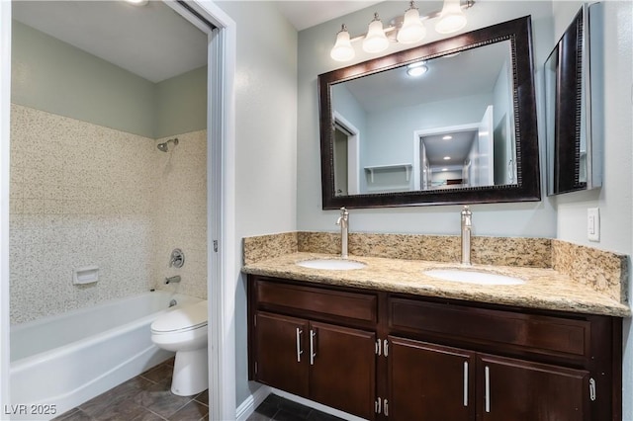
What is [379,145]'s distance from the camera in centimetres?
163

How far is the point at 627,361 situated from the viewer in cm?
75

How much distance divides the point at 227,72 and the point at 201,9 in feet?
0.85

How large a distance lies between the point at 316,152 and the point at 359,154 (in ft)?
1.04

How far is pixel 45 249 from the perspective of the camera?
181 cm

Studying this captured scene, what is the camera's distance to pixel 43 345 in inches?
68.7

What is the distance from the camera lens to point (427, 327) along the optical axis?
101cm

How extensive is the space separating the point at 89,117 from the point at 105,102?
19cm

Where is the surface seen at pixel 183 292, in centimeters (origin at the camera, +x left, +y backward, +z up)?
(119, -233, -73)

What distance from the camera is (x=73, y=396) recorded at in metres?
1.46

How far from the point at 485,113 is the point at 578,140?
48cm

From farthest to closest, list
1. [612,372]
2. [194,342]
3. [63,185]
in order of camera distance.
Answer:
[63,185] > [194,342] > [612,372]

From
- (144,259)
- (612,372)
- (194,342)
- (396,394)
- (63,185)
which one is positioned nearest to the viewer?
(612,372)

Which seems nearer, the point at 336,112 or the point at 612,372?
the point at 612,372

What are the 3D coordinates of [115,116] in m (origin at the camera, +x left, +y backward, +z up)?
(1.72, -2.22, 0.81)

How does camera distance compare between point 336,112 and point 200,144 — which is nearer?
point 336,112

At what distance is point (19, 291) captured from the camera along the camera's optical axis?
1686 mm

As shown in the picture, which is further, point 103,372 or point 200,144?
point 200,144

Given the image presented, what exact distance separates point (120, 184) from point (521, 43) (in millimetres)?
2944

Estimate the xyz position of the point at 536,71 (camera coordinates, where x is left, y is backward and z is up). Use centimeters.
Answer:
(-109, -128, 69)

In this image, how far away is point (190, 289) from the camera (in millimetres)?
2287

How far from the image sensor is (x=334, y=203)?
174 cm

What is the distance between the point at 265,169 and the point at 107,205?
1560mm
